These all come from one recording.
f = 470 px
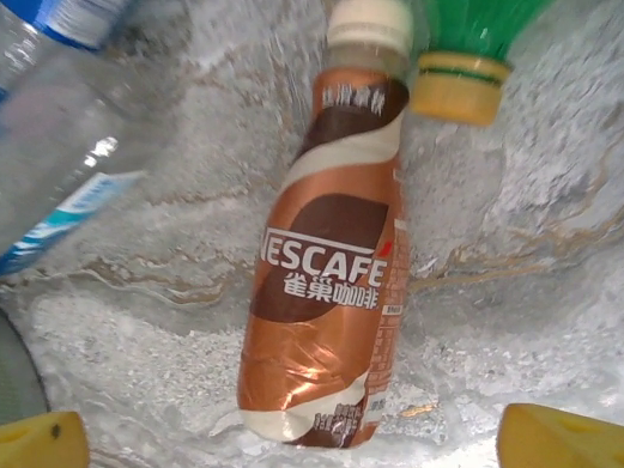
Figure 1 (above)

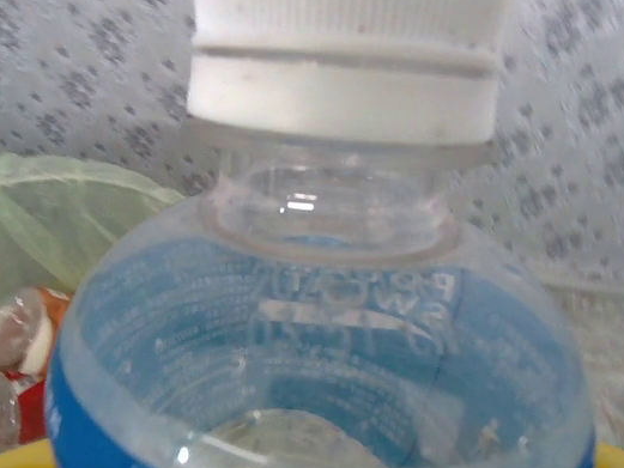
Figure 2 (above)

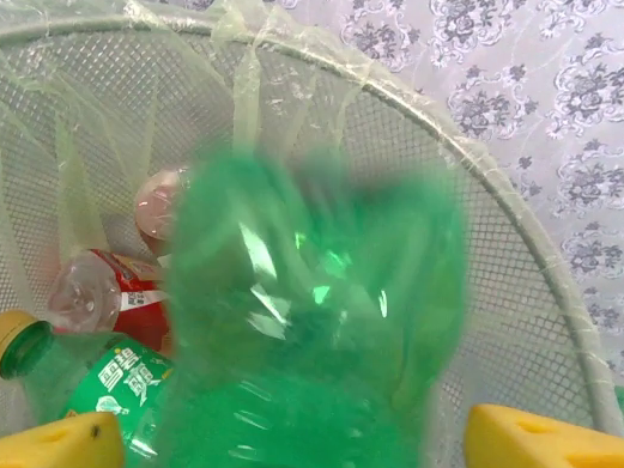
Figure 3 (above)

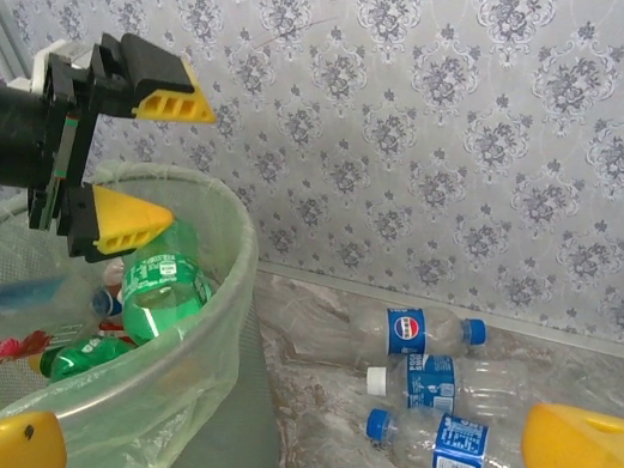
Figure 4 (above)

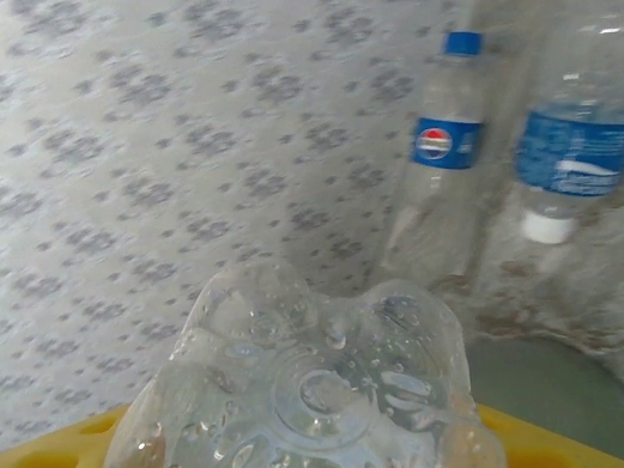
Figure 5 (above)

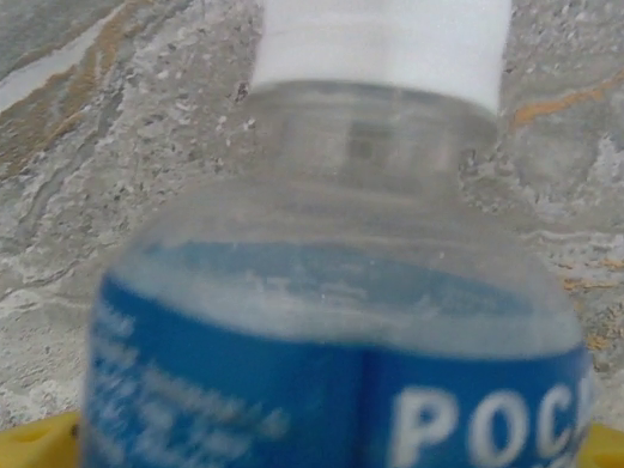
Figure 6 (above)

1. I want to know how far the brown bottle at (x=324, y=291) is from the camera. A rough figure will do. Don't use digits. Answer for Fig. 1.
sixteen centimetres
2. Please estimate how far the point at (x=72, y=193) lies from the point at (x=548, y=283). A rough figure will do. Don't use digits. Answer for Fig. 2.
fifty-five centimetres
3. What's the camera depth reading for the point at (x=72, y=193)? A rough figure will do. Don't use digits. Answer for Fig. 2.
twenty-seven centimetres
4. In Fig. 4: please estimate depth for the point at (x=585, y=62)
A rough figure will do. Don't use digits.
forty-three centimetres
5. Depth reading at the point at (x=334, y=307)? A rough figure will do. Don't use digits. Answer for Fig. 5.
eleven centimetres
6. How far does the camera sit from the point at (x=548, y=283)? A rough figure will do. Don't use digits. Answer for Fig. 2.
sixty centimetres
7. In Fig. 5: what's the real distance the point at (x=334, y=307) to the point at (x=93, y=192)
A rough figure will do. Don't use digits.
forty-three centimetres
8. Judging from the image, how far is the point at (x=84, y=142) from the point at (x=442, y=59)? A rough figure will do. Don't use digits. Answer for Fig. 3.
thirty-two centimetres
